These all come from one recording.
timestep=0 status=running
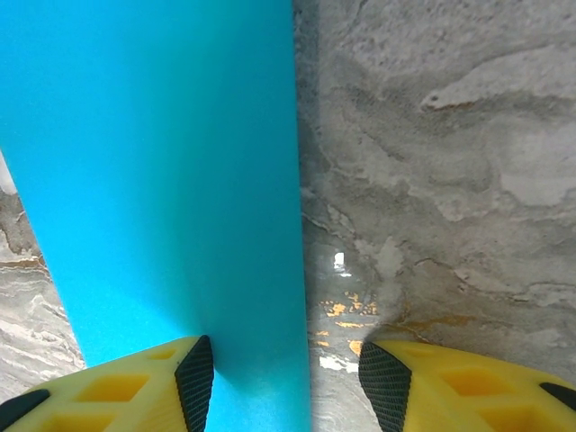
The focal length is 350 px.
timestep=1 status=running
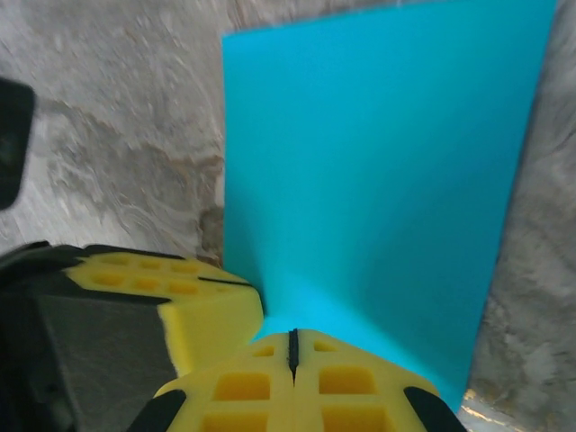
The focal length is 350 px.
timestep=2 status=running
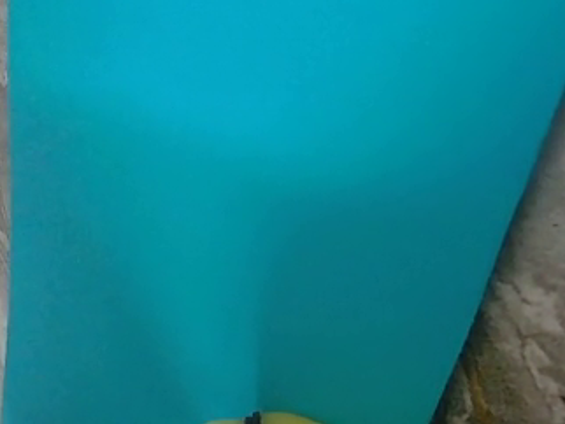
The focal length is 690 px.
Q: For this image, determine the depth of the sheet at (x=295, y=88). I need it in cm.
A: 8
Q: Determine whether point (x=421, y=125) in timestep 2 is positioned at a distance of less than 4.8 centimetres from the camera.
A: no
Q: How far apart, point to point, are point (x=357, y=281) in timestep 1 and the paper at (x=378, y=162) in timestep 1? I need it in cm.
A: 4
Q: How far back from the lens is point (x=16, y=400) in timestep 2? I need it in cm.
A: 15
